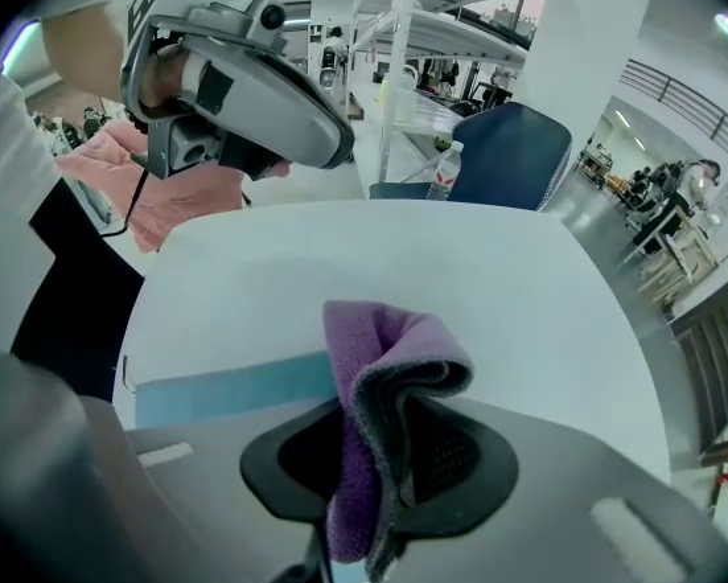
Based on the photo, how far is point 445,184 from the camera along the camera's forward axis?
527 millimetres

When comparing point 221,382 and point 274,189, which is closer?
point 221,382

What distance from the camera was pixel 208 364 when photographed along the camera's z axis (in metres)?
0.13

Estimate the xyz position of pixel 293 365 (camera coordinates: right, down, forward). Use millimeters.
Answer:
(-49, 51, 131)

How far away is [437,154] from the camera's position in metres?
1.39

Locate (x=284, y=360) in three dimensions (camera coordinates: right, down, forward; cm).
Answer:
(-5.6, 4.8, 13.2)

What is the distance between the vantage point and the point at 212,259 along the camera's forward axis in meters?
0.18

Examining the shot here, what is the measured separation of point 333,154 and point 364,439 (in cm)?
13.6

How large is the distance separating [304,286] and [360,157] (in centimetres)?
171.6

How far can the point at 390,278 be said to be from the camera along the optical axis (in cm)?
17.6

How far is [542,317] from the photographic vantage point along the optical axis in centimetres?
15.7

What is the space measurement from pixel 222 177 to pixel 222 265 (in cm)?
79.3

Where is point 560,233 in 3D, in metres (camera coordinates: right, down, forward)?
(0.330, -0.100, 0.238)

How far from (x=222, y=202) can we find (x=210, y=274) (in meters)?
0.85

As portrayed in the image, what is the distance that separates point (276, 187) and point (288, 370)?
1755mm

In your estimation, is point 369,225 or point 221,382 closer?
point 221,382

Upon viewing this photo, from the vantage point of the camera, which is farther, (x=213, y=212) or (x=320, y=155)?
(x=213, y=212)

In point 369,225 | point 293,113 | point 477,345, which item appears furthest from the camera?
point 369,225

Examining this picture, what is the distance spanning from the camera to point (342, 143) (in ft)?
0.28

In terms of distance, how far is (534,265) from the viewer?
195mm

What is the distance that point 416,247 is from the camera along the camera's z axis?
0.20m

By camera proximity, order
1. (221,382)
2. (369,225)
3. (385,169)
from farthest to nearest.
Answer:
(385,169) → (369,225) → (221,382)

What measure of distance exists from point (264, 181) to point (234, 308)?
1834 millimetres
